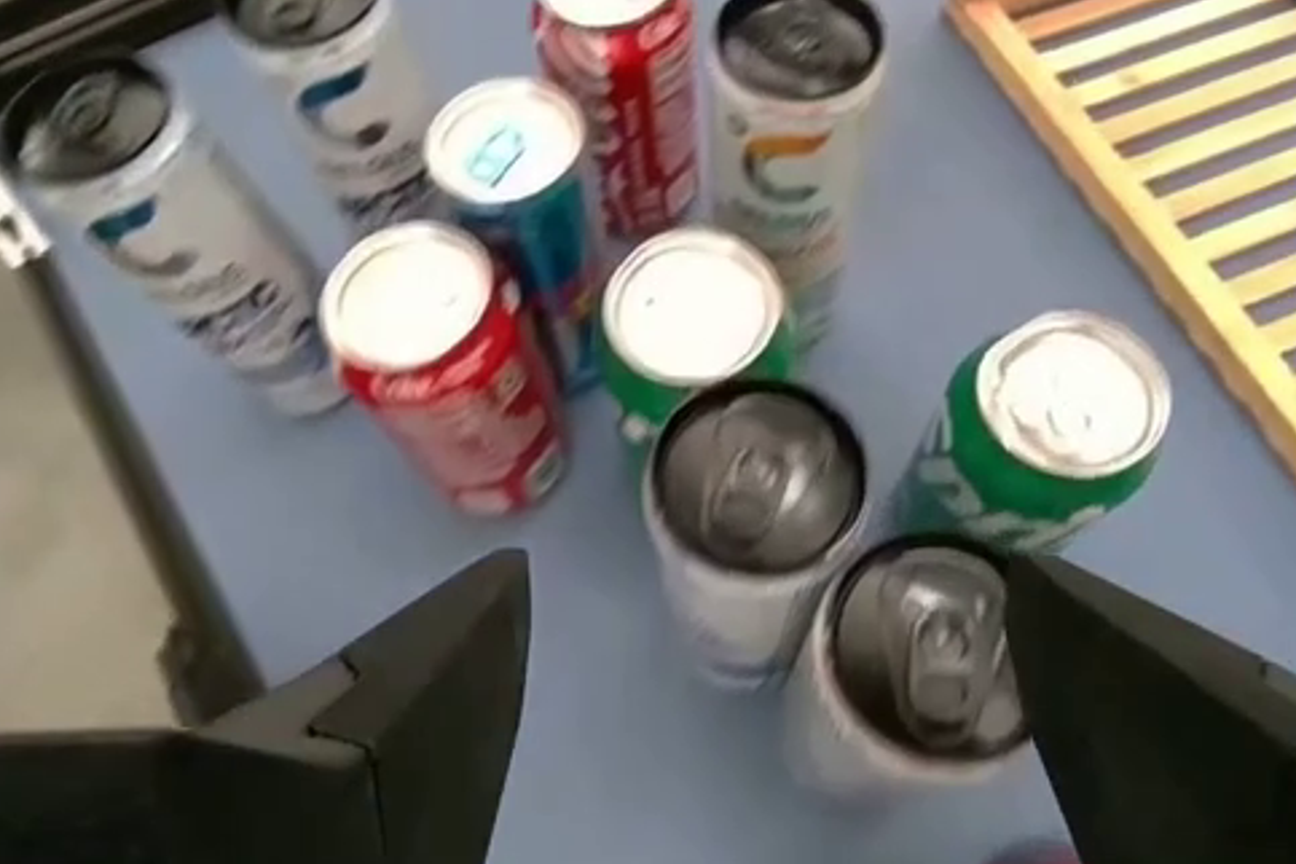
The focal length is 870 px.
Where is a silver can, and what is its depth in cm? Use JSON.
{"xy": [755, 468], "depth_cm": 21.1}
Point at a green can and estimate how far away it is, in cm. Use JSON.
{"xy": [1037, 454], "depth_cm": 24.4}
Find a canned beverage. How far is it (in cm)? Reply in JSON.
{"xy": [438, 358], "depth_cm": 26.8}
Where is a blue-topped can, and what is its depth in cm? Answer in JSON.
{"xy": [505, 140], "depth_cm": 28.8}
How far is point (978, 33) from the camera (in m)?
0.468
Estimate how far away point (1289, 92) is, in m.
0.457
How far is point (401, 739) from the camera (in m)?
0.067
